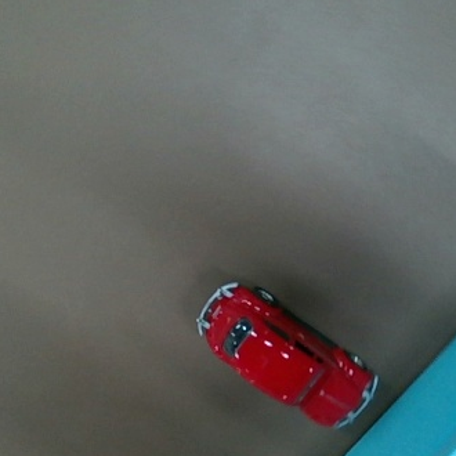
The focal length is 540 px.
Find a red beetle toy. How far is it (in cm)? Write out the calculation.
Position in the image: (282, 355)
Edges: (209, 301), (361, 411)
Span in the image = √((361 − 209)² + (411 − 301)²) = 188 px
Real span ≈ 11.3 cm
Depth = focal length × real span / span in the image = 540 × 11.3 / 188 = 32.5 cm
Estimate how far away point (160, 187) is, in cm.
31.5
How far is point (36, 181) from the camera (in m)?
0.319
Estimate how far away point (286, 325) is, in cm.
30.9
